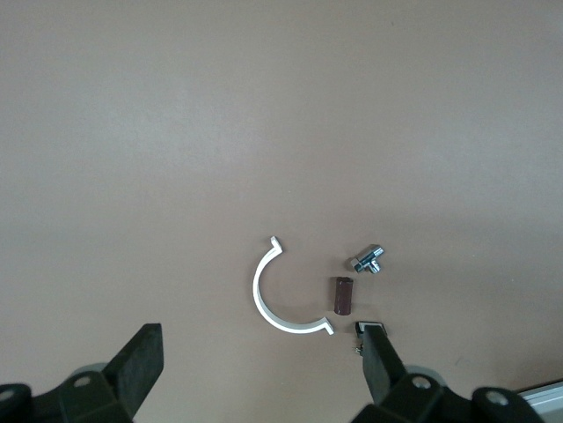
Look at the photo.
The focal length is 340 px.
> left or right of the gripper, the dark stubby cylinder?
right
> What's the remaining forward stroke to the dark stubby cylinder in inches? Leave out the unit.
16.4
